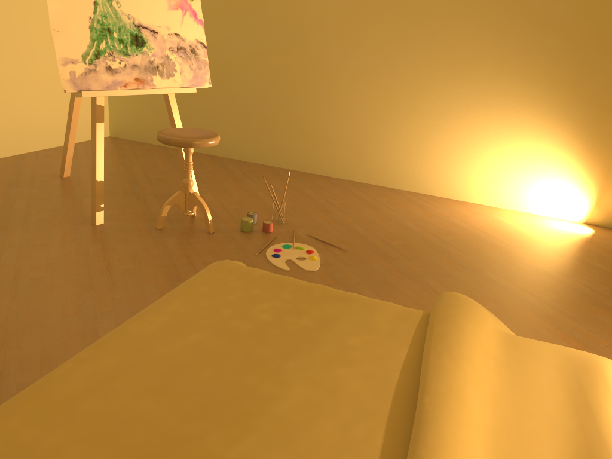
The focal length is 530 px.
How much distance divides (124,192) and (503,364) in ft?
9.76

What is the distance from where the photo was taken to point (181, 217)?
328 centimetres

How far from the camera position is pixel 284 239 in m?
3.07

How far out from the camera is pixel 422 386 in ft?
3.53

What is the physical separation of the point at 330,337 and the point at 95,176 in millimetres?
2172

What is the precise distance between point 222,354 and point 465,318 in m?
0.62

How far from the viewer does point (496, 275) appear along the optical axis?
286 centimetres

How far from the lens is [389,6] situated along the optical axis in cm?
395

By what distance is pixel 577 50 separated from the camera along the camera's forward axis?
11.8ft

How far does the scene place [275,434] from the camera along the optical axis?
100cm

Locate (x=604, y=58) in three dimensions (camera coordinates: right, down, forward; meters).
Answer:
(2.00, -1.15, 3.55)

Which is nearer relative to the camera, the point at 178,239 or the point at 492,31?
the point at 178,239

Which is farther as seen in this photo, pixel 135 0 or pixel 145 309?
pixel 135 0

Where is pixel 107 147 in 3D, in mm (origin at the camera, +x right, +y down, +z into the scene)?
(-1810, -749, 4829)

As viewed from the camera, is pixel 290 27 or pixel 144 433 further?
pixel 290 27

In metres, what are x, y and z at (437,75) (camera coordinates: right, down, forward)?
(0.98, -1.15, 3.97)

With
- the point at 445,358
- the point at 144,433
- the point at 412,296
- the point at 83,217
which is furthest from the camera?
the point at 83,217

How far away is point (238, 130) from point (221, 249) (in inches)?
83.0

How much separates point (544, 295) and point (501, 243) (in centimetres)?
71

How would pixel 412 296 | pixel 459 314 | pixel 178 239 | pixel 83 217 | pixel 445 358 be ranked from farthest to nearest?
pixel 83 217, pixel 178 239, pixel 412 296, pixel 459 314, pixel 445 358

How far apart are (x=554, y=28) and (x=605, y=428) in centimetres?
330

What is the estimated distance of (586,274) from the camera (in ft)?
9.79

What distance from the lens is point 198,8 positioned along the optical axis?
3420mm
